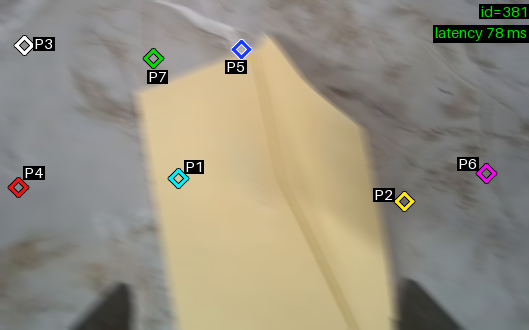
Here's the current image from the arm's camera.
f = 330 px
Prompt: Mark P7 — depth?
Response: Close to 11.1 inches.

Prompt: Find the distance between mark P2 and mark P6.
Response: Straight line: 2.3 inches.

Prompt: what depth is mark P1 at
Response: That's 9.9 inches.

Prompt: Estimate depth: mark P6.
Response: Estimated at 8.9 inches.

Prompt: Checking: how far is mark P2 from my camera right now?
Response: 8.9 inches or so.

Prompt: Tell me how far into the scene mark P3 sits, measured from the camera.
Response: Around 11.9 inches.

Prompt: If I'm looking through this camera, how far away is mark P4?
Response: Estimated at 10.4 inches.

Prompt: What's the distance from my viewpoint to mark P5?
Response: Approximately 10.8 inches.

